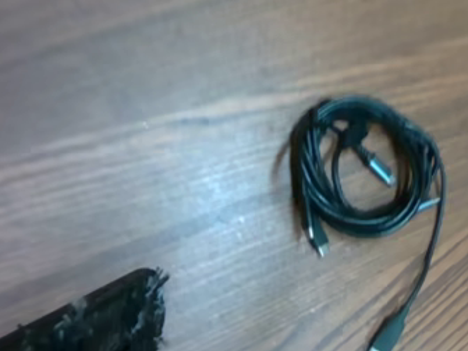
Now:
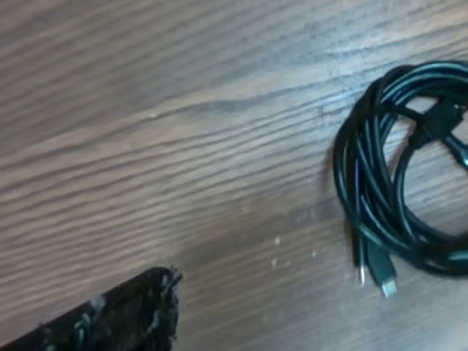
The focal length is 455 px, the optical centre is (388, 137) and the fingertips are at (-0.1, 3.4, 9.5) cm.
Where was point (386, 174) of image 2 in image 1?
[323, 167]
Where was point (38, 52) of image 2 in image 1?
[51, 74]
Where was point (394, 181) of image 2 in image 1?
[331, 172]
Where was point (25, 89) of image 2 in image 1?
[38, 102]
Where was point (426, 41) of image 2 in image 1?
[340, 85]
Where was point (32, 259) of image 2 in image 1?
[38, 237]
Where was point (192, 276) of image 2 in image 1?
[176, 248]
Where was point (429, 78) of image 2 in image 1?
[346, 107]
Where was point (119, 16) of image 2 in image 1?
[119, 54]
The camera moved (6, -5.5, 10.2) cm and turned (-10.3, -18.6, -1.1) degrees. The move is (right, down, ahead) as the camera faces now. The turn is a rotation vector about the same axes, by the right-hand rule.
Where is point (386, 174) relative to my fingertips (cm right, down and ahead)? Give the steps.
In image 1: (323, 167)
Lens distortion: small
With the camera's turn undone = (323, 167) rotated by (10.3, 18.6, 1.1) degrees = (473, 84)
Shift in y = 84 - 174 = -90 px
Pixels from centre = 84 - 137 = -53 px
Depth = (focal length * move down - pixels from centre * move ahead) / shift = (455 * (-5.5) - (-53) * 10.2) / (-90) = (-2502.5 - (-540.6)) / (-90) = -1961.9 / (-90) = 21.8 cm
Right of the camera = (x - centre x) * depth / focal length = (386 - 388) * 21.8 / 455 = -0.1 cm
Down from the camera = (y - centre y) * depth / focal length = (174 - 137) * 21.8 / 455 = 1.8 cm
Offset = (right, down, depth) - fingertips = (-0.1, 1.8, 21.8) - (-0.1, 3.4, 9.5) = (0.0, -1.6, 12.3) cm
Between the fingers? no
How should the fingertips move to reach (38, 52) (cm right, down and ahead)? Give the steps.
In image 1: (51, 74)
Lens distortion: small
With the camera's turn undone = (51, 74) rotated by (10.3, 18.6, 1.1) degrees = (235, 0)
Shift in x = 235 - 38 = 197 px
Pixels from centre = 235 - 388 = -153 px
Depth = (focal length * move right - pixels from centre * move ahead) / shift = (455 * 6 - (-153) * 10.2) / 197 = (2730 - (-1560.6)) / 197 = 4290.6 / 197 = 21.8 cm
Right of the camera: about -17.1 cm
Down from the camera: about -4.2 cm
Offset = (right, down, depth) - fingertips = (-17.1, -4.2, 21.8) - (-0.1, 3.4, 9.5) = (-17.0, -7.6, 12.3) cm
Between the fingers? no
